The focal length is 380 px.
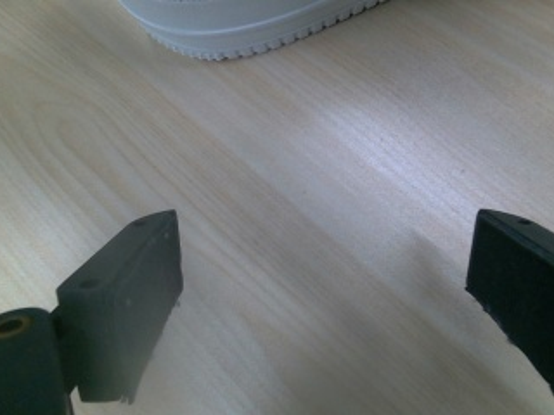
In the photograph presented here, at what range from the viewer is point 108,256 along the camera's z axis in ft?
0.244

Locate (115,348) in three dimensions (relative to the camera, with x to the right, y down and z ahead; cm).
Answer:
(-2.8, 2.5, 6.6)

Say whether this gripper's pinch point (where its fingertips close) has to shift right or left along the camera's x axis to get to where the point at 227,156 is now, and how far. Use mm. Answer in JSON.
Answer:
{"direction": "left", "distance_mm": 30}

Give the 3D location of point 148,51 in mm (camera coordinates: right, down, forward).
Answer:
(-50, -61, 147)

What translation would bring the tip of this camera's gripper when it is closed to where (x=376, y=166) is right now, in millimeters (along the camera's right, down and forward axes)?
(22, -23, 16)

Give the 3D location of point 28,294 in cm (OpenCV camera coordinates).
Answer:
(-9.2, 3.2, 14.1)

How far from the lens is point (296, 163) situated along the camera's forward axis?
5.21 inches

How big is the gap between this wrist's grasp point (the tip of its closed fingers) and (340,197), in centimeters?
2.2

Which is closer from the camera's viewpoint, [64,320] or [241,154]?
[64,320]

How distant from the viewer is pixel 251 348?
0.126 m

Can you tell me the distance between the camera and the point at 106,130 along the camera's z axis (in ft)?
0.476

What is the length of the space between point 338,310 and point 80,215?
100 mm

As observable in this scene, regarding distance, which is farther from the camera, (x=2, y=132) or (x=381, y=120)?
(x=2, y=132)

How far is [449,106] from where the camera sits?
0.417 feet

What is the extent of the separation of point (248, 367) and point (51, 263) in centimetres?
8.3

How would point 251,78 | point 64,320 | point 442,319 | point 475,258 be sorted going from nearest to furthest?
point 64,320, point 475,258, point 442,319, point 251,78

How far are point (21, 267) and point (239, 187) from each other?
8.8 cm

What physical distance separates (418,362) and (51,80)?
0.171 metres

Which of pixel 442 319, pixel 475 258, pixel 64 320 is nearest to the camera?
pixel 64 320

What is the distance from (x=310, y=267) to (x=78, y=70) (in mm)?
119

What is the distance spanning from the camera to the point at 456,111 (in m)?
0.127

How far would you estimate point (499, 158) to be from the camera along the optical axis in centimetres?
12.3

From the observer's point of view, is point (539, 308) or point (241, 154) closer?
point (539, 308)

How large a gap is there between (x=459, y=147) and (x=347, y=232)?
0.157 feet

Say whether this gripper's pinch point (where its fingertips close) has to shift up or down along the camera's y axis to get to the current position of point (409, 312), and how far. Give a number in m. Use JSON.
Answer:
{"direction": "down", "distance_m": 0.026}

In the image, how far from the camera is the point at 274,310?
127 mm

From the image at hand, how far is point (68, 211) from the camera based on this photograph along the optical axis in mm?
143
